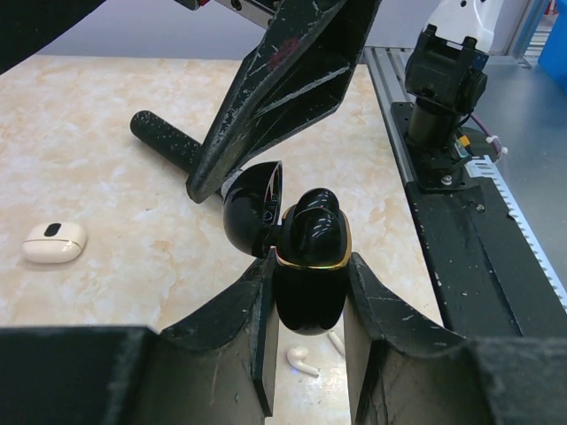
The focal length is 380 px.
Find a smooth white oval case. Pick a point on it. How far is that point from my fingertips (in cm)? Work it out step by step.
Where the fingertips would meet: at (310, 262), depth ≈ 14.9 cm
Smooth white oval case: at (54, 242), depth ≈ 36.6 cm
Ahead = object depth - fingertip depth = 36.6 - 14.9 = 21.7 cm
Right of the fingertips ≈ -24.7 cm
Down from the fingertips ≈ 0.9 cm
Distance = sqrt(ahead^2 + right^2 + down^2) = sqrt(21.7^2 + (-24.7)^2 + 0.9^2) = 32.9 cm
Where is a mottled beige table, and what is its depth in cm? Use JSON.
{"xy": [62, 177], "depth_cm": 46.1}
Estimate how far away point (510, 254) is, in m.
0.41
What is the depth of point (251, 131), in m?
0.14
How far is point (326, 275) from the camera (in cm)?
10.5
